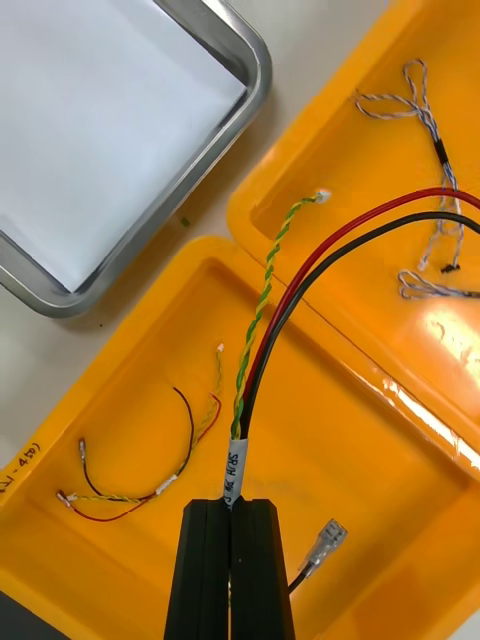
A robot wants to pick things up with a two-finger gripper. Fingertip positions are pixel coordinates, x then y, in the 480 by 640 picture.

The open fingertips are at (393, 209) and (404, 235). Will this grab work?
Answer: Yes

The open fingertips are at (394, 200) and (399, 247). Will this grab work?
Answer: Yes

